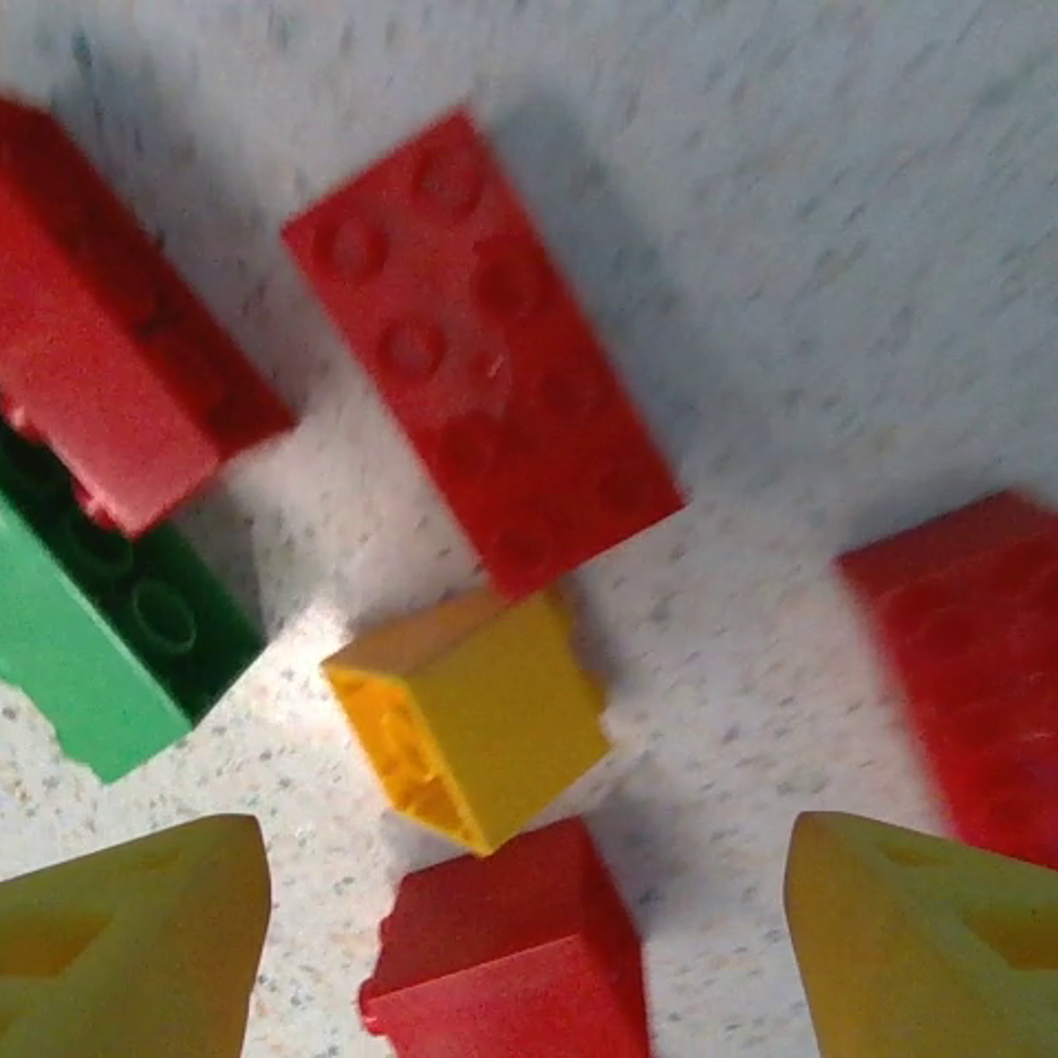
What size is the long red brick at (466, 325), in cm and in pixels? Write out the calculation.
True size ≈ 6.2 cm
Edge pixels: (370, 167), (603, 549)
Size in the image = √((603 - 370)² + (549 - 167)²) = 447 px
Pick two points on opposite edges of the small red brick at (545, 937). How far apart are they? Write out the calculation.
True size ≈ 4.6 cm
Edge pixels: (382, 937), (638, 937)
Size in the image = 638 - 382 = 256 px
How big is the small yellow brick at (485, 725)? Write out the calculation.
True size ≈ 3.8 cm
Edge pixels: (431, 610), (532, 823)
Size in the image = √((532 - 431)² + (823 - 610)²) = 236 px
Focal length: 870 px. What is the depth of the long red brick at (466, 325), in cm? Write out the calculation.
Depth = focal length × true size / size in the image = 870 × 6.2 / 447 = 12.1 cm
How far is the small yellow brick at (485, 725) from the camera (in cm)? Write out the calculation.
Depth = focal length × true size / size in the image = 870 × 3.8 / 236 = 14.0 cm
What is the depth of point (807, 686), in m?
0.151
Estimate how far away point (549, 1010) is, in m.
0.136
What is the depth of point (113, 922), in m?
0.068
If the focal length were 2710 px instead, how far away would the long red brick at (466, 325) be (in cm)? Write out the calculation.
Depth = focal length × true size / size in the image = 2710 × 6.2 / 447 = 37.6 cm
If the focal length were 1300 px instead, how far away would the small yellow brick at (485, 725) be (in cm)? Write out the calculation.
Depth = focal length × true size / size in the image = 1300 × 3.8 / 236 = 20.9 cm
